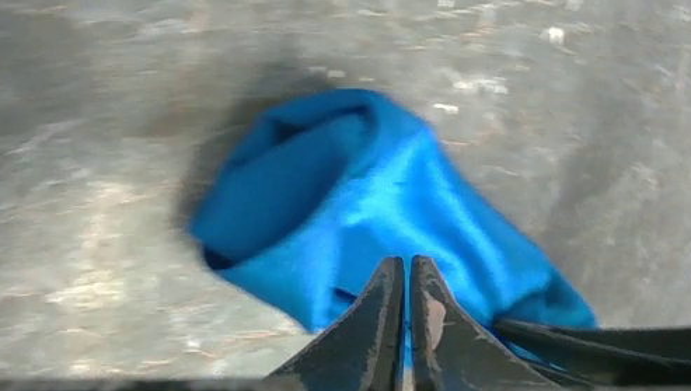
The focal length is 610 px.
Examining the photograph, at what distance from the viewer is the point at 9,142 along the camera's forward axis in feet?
0.53

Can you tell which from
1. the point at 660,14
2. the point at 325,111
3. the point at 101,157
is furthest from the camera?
the point at 660,14

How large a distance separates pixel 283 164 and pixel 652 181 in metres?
0.29

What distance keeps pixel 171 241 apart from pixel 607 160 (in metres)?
0.25

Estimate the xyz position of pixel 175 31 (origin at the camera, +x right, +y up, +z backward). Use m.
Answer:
(-0.047, 0.046, -0.176)

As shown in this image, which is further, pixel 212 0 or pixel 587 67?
pixel 587 67

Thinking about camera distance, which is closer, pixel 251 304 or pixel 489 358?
pixel 489 358

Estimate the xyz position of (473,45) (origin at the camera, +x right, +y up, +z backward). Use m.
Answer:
(0.053, 0.062, -0.245)

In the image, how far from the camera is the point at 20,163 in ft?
0.54

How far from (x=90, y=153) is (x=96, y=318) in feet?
0.17

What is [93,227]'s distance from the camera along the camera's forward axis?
0.18 m

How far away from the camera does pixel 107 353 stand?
0.20 meters

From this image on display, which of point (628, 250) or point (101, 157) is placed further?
point (628, 250)

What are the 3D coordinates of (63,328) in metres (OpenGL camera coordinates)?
(-0.081, -0.039, -0.185)

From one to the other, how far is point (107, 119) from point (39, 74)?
20 millimetres

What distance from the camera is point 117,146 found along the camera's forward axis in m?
0.18

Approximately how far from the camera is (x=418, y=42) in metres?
0.23

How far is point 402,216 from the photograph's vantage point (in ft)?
0.78

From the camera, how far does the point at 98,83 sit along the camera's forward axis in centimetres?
16.9

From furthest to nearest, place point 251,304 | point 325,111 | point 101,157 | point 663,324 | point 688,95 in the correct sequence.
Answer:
point 663,324, point 688,95, point 251,304, point 325,111, point 101,157

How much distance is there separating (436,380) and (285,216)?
0.381 ft

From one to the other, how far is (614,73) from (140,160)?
0.25m

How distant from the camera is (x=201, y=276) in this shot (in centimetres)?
20.6
